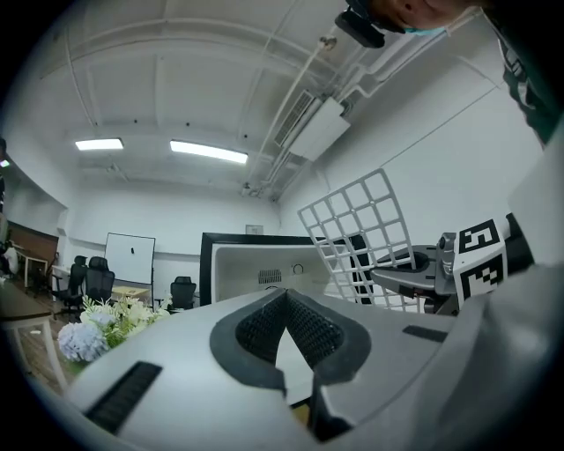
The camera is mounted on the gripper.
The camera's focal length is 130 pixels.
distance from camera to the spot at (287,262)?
0.51 meters
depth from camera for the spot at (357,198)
1.68 meters
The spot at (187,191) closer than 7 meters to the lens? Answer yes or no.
yes
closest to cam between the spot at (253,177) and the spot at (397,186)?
the spot at (397,186)
